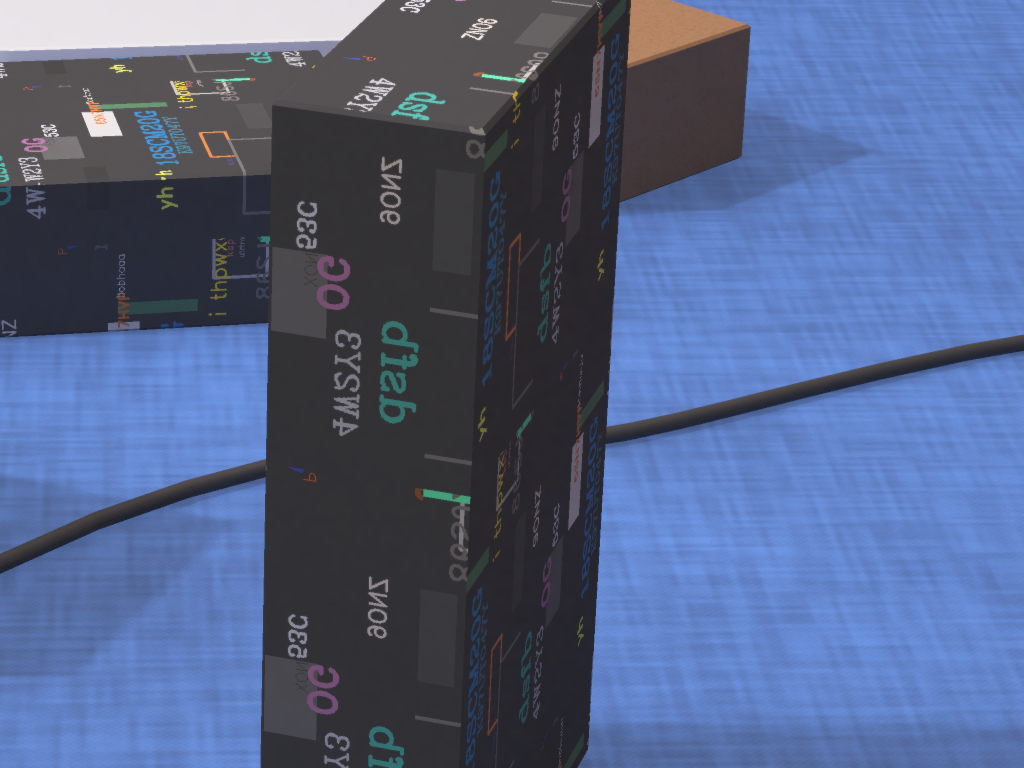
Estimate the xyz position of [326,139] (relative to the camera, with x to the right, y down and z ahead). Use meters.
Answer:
(-0.030, -0.039, 0.612)

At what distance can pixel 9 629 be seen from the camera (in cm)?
78.7

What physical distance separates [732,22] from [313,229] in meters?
0.441

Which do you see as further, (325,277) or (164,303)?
(164,303)

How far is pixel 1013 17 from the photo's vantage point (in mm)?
1185

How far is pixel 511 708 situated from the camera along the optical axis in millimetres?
681

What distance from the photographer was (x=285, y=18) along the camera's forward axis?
1145 mm

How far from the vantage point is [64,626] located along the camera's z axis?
0.789m

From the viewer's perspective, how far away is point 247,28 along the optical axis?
1.135m

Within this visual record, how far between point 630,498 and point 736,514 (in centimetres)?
2.4

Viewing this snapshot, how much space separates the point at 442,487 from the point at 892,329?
34.1cm

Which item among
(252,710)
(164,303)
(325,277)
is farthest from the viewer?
(164,303)

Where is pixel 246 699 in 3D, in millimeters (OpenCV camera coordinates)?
(-53, 63, 764)

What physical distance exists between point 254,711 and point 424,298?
166 mm

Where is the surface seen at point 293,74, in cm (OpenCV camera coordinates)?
(-5.6, -8.0, 98.8)

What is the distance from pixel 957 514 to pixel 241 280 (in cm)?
19.0

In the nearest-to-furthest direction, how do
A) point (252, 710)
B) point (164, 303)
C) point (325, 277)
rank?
point (325, 277) < point (252, 710) < point (164, 303)

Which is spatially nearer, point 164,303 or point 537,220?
point 537,220

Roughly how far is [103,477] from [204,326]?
0.089m

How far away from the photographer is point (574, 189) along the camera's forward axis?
66.8cm

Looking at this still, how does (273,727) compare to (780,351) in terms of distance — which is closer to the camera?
(273,727)

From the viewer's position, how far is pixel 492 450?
0.639 m

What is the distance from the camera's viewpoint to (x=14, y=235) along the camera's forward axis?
2.998 feet
